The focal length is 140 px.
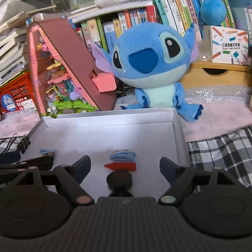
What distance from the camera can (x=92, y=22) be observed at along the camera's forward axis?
0.288m

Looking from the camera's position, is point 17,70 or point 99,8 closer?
point 99,8

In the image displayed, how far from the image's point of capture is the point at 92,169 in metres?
0.209

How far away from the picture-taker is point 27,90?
1.217 ft

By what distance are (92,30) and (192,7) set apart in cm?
26.9

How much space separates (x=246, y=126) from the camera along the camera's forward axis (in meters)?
0.218

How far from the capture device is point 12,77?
0.313 metres

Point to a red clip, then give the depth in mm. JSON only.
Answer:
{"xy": [121, 166], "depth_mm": 198}

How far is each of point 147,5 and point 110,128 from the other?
0.934ft

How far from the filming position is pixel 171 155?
20.7cm

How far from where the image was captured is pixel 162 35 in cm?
18.7

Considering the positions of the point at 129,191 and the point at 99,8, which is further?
the point at 99,8

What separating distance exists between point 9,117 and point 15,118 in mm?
61

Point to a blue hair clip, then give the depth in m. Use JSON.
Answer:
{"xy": [122, 156], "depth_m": 0.208}

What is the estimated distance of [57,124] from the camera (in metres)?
0.306

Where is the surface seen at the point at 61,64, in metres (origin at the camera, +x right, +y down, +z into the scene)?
(-0.130, -0.122, 0.249)

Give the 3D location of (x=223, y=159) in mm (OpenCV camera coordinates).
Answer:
(143, 51, 173)

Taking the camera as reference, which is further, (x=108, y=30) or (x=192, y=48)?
(x=108, y=30)

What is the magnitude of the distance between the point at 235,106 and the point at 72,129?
1.218 ft
